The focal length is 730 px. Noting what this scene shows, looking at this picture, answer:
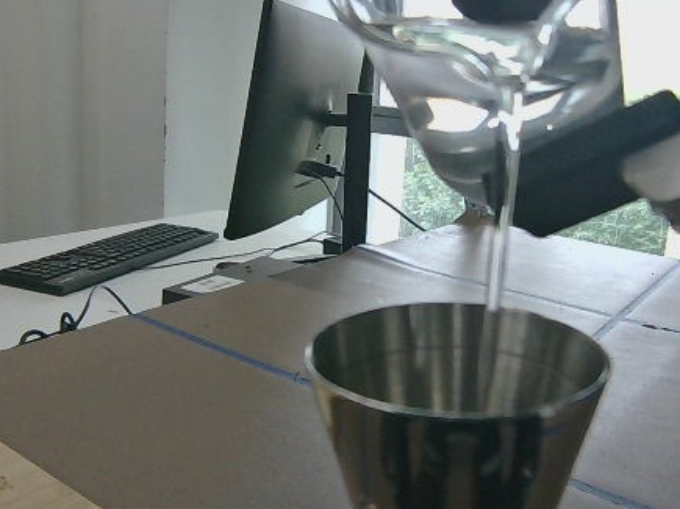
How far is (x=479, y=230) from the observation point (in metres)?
1.306

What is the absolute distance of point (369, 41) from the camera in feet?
0.623

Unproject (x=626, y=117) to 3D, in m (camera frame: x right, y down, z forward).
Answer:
(0.072, -0.034, 0.177)

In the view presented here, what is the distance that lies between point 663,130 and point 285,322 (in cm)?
64.0

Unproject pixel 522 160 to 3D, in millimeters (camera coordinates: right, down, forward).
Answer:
(49, -25, 192)

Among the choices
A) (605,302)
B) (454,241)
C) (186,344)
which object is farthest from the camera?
(454,241)

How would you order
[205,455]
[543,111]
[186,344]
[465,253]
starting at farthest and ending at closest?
[465,253]
[186,344]
[205,455]
[543,111]

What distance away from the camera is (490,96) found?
0.182m

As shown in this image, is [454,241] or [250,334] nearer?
[250,334]

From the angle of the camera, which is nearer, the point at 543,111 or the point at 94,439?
the point at 543,111

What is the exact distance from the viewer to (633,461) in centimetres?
54.2

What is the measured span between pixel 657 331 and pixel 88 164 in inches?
82.81

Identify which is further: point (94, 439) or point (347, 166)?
point (347, 166)

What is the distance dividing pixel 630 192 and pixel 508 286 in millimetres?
810

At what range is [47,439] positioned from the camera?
0.531 meters

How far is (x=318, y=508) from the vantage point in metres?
0.468

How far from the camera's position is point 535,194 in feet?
0.633

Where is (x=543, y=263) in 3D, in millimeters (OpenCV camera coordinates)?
(316, 14, 1112)

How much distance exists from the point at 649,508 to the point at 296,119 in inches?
29.01

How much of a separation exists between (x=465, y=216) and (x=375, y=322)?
1.189 m

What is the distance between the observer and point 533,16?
0.626 feet

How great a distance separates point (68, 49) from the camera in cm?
240.3

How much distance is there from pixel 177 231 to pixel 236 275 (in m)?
0.466
